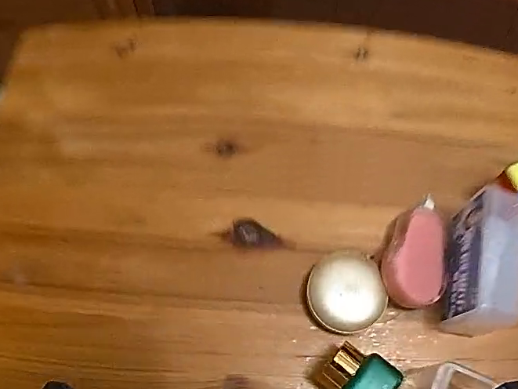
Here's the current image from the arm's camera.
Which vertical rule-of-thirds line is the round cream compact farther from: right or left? left
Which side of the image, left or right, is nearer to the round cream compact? right
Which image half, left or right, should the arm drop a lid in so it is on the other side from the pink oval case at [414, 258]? left
